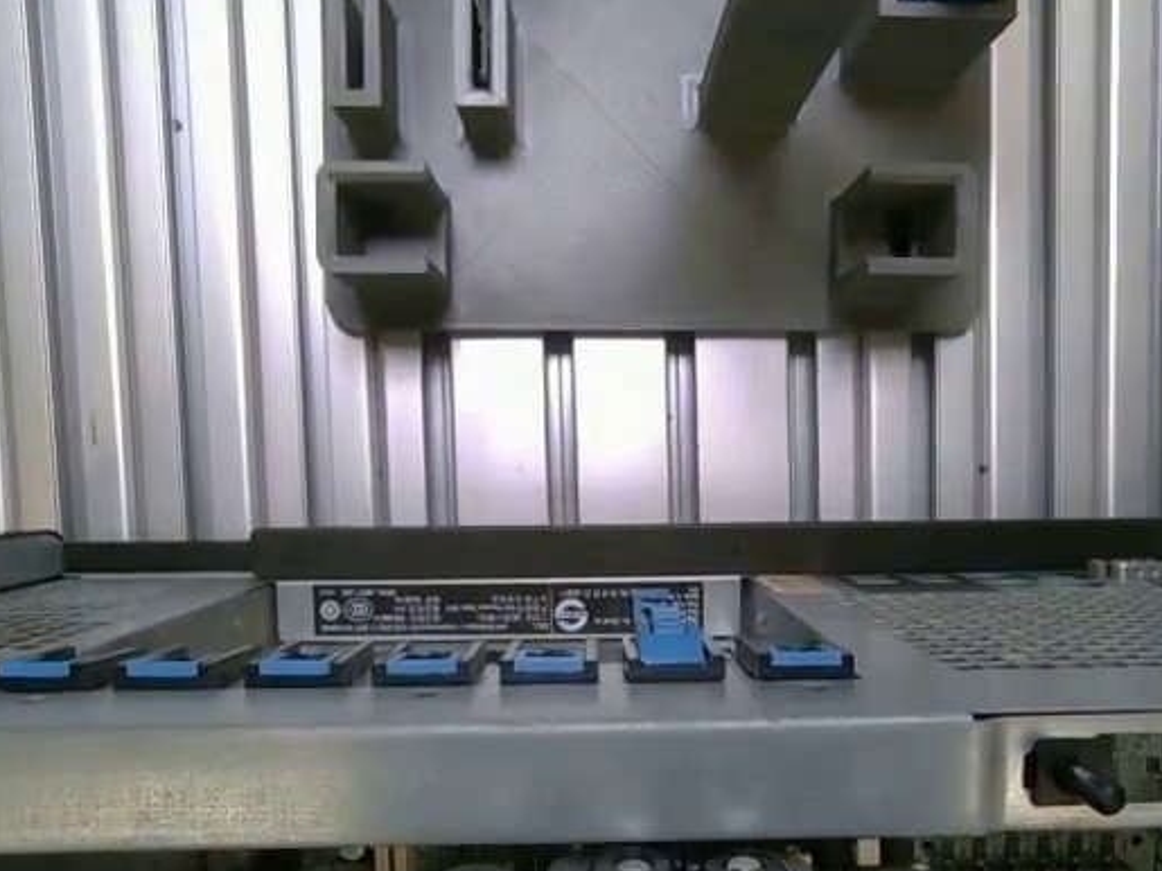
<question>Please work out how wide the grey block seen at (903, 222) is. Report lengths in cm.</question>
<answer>4.2</answer>
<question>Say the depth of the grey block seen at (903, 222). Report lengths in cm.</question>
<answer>26.2</answer>
